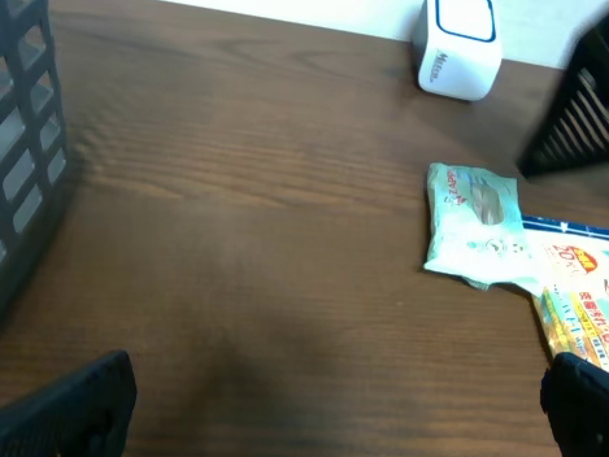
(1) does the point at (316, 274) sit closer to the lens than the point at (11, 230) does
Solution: no
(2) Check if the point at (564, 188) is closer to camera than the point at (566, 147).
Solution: no
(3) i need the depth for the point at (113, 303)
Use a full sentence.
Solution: The point at (113, 303) appears at a camera distance of 9.7 inches.
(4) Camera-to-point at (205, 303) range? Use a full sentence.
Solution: Looking through the camera, the point at (205, 303) is about 10.1 inches away.
